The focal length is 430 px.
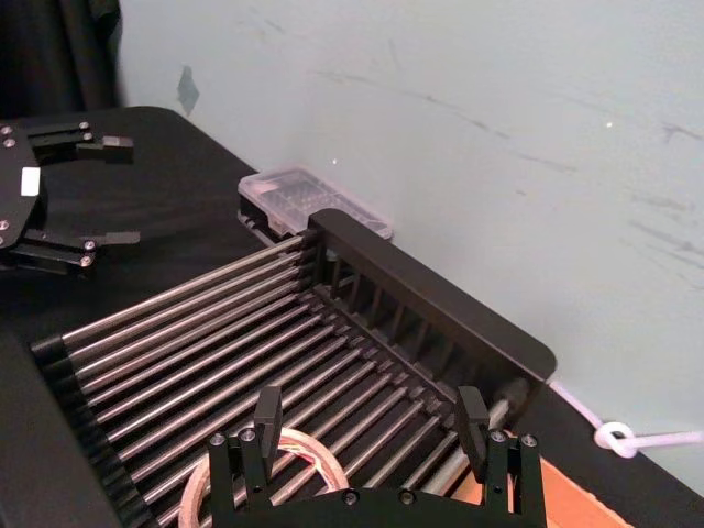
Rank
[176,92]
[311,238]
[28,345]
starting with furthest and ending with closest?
[176,92]
[311,238]
[28,345]

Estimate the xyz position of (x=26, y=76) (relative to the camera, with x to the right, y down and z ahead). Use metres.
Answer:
(-0.601, -0.356, 0.787)

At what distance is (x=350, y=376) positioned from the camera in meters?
0.329

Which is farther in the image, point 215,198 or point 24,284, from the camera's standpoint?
point 215,198

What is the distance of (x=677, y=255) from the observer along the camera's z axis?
26.7 cm

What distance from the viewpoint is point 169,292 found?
28.2 centimetres

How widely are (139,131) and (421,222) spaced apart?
0.475 metres

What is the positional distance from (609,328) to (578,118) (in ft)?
0.493

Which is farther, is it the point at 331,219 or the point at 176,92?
the point at 176,92

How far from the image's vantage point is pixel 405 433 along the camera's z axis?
12.20 inches

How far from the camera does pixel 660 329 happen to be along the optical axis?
287 millimetres

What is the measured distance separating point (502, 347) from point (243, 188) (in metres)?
0.315

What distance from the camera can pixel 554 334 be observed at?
348 millimetres

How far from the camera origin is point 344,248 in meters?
0.342

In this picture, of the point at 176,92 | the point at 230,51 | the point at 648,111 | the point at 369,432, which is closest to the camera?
the point at 648,111

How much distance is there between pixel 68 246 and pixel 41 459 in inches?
4.59

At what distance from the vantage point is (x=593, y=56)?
266 mm

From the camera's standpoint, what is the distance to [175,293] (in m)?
0.283

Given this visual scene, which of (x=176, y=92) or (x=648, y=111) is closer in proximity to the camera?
(x=648, y=111)

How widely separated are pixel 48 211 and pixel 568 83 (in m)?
0.498

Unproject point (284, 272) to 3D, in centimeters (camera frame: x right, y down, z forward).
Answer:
(-5.9, 0.1, 36.5)

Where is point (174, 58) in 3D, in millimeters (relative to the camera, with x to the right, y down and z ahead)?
(-286, -336, 680)

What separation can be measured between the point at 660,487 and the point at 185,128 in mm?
713
